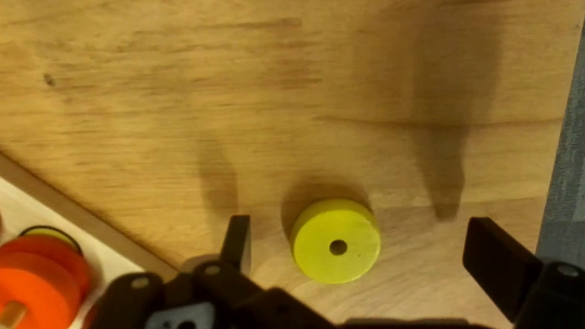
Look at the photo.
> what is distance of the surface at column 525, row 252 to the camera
5.1 inches
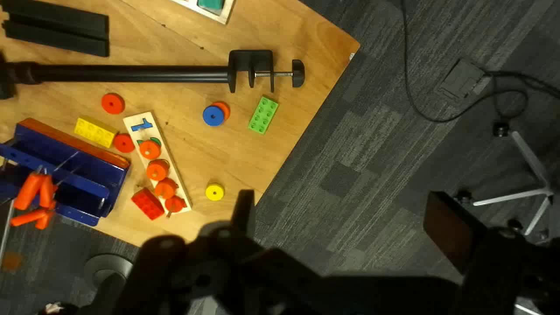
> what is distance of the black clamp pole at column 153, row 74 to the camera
20.6 inches
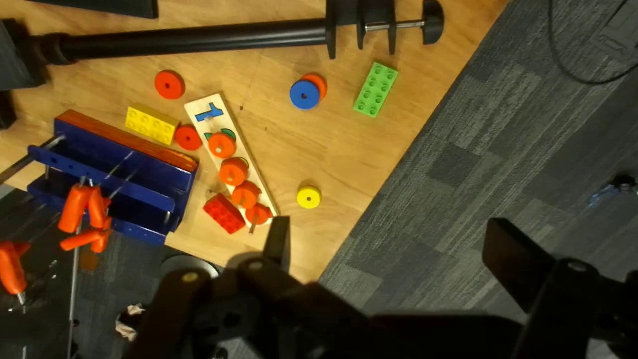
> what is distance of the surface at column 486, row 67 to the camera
49.3 inches
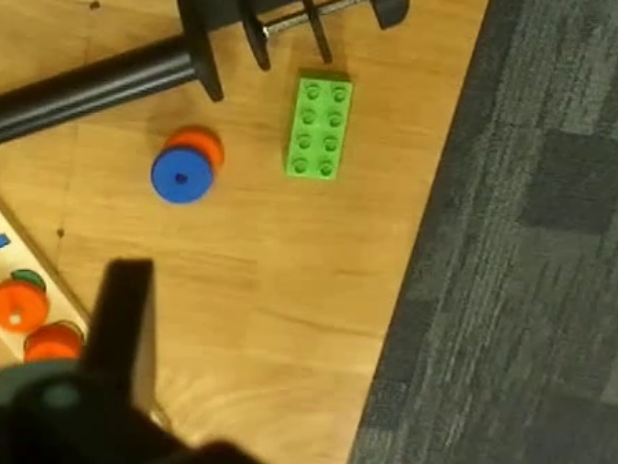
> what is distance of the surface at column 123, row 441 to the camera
4.1 inches
